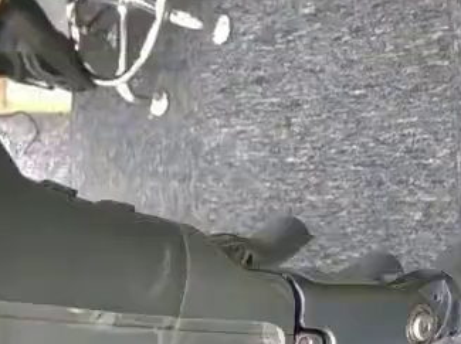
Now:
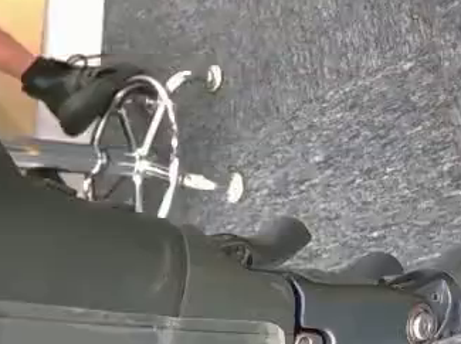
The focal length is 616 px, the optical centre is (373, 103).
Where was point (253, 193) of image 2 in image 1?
[239, 37]
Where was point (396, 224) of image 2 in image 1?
[378, 85]
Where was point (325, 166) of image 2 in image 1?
[314, 19]
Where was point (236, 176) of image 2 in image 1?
[223, 18]
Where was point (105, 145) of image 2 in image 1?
out of view
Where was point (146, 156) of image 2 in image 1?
out of view
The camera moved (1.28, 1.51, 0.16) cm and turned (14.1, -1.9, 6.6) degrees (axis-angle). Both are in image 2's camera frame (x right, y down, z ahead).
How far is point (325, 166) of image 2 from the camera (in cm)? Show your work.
In image 1: (314, 19)
Lens distortion: small
Corrected for the turn = (314, 19) rotated by (-14.1, 1.9, -6.6) degrees = (334, 177)
Disparity in y = 177 - 166 = 11 px
Pixels from centre = 177 - 103 = 74 px
Depth = (focal length * move down - pixels from centre * move ahead) / disparity = (616 * 1.51 - 74 * 0.16) / 11 = (930.16 - 11.84) / 11 = 918.32 / 11 = 83.5 cm
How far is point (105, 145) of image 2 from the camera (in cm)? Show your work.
In image 1: out of view, so can't triangulate
Depth: about 106.4 cm
